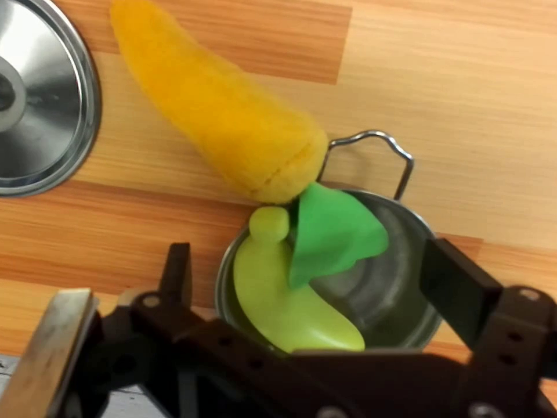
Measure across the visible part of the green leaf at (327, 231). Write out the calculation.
Real size ≈ 4.1 cm
Opposite edges: (310, 184), (342, 271)
Apparent size = √((342 - 310)² + (271 - 184)²) = 93 px
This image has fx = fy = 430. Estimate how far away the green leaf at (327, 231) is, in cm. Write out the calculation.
Depth = focal length · real size / apparent size = 430 · 4.1 / 93 = 19.0 cm
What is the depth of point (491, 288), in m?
0.125
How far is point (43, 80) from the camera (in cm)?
19.1
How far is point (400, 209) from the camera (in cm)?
17.9
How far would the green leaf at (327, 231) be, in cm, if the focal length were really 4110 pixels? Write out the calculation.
Depth = focal length · real size / apparent size = 4110 · 4.1 / 93 = 181.2 cm
